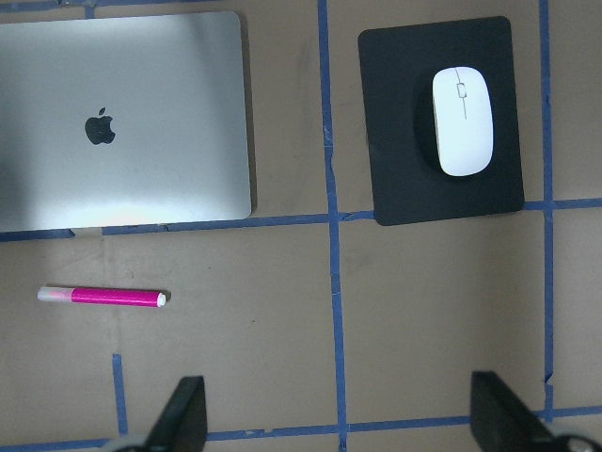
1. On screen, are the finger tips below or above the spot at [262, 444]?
In the photo, the finger tips are above the spot at [262, 444].
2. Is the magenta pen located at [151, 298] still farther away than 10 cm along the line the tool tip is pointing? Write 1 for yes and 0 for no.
1
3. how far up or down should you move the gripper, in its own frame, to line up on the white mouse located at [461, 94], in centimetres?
It's 16.1 cm up in the gripper's frame.
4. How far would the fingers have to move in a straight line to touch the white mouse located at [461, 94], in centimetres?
Approximately 36.8 cm.
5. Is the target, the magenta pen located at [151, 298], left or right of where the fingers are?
I'd say left.
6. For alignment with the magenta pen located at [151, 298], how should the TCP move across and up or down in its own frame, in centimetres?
Move the gripper 17.4 cm left and 4.9 cm down.
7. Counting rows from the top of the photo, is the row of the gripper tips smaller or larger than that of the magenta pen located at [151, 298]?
The row number is larger for the gripper tips.
